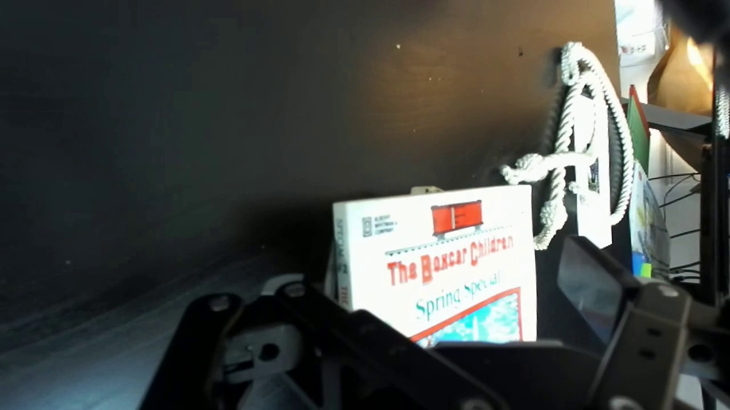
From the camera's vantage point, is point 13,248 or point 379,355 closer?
point 379,355

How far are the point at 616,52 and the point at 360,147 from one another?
539mm

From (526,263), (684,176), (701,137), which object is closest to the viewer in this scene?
(526,263)

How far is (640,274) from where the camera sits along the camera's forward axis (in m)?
0.832

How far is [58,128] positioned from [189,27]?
55mm

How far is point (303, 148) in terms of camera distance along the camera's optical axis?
0.179 metres

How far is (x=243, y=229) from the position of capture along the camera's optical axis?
0.158m

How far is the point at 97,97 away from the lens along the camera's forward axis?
0.407ft

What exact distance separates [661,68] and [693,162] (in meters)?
0.366

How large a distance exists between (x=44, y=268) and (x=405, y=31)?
19.8 cm

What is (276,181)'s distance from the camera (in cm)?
16.9

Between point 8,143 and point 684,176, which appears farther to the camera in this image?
point 684,176

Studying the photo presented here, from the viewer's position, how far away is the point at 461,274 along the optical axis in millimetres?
185

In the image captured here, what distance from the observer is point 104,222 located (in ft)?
0.409

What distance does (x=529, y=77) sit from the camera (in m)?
0.358

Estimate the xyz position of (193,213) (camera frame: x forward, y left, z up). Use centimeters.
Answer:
(14.4, 6.0, -0.2)

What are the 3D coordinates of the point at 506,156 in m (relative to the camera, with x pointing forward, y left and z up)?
(0.323, -0.106, 0.039)

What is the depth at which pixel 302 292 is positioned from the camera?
114 mm

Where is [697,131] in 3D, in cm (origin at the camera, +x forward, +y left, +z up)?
(121.8, -95.6, 22.1)

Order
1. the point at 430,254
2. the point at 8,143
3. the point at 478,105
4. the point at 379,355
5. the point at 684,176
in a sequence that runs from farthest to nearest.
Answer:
the point at 684,176 → the point at 478,105 → the point at 430,254 → the point at 8,143 → the point at 379,355

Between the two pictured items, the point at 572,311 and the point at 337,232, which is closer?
the point at 337,232

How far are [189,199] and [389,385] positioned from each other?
0.326 ft

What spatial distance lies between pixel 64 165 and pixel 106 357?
0.188 feet
